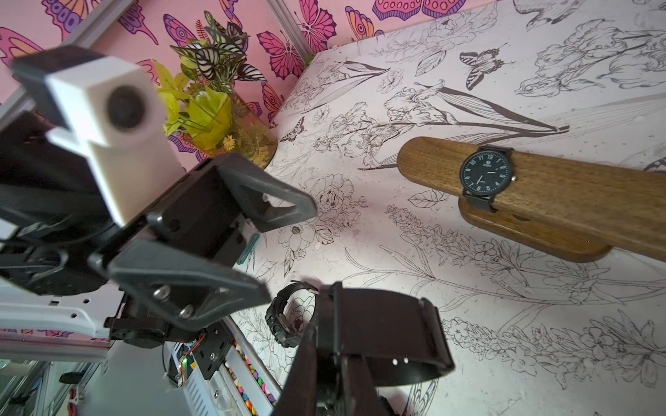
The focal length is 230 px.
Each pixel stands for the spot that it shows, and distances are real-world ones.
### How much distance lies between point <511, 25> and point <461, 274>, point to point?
40.3 centimetres

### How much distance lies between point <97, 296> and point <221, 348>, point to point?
19.2 centimetres

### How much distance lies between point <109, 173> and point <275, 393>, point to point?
32.5 centimetres

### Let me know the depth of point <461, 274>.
26.5 centimetres

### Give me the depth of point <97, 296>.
32.9 centimetres

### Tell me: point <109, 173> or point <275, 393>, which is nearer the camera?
Point <109, 173>

